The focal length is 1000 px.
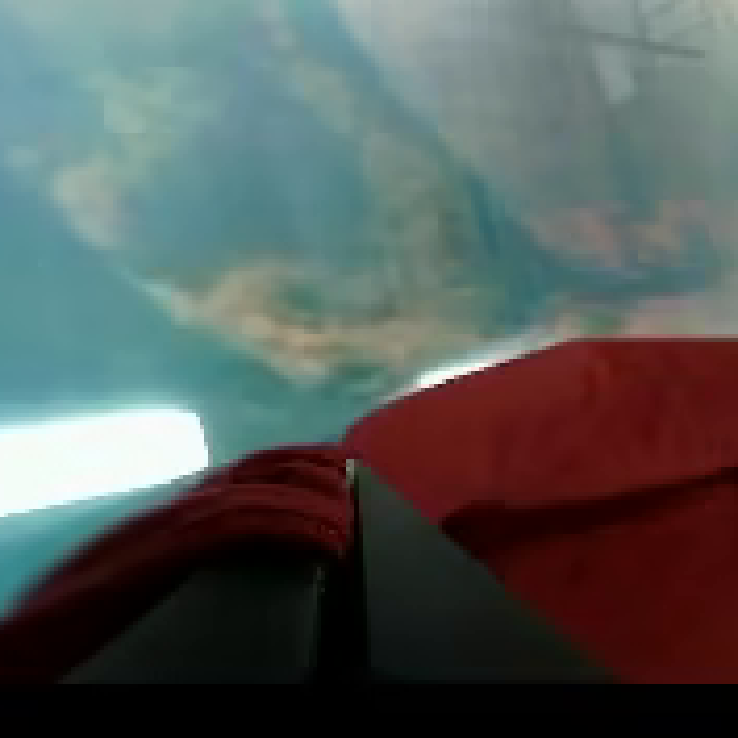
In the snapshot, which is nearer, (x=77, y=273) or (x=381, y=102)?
(x=77, y=273)

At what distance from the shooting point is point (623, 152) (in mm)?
706

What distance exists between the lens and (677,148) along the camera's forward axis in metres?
0.761

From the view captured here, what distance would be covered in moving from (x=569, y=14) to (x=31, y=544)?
54.7cm

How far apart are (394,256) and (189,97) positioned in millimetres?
132

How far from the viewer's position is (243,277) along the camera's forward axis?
0.451 meters

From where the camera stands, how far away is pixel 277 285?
1.517ft

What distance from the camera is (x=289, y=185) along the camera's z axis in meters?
0.486

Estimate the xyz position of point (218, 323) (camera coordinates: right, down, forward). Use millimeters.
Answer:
(-65, -20, 434)

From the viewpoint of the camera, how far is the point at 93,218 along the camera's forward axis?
40.8cm

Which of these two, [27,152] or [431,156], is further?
[431,156]

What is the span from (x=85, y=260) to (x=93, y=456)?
0.264 ft

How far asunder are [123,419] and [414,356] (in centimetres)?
17.0

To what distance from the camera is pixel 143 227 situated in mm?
423

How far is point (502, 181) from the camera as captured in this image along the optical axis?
1.975ft

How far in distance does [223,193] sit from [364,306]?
0.297 feet

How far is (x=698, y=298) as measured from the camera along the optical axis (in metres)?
0.715

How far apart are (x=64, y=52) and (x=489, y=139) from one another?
0.900 ft

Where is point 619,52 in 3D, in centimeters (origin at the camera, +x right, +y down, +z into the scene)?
(18.6, -23.6, 74.7)

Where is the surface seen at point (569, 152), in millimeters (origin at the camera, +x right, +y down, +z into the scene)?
(132, -143, 661)
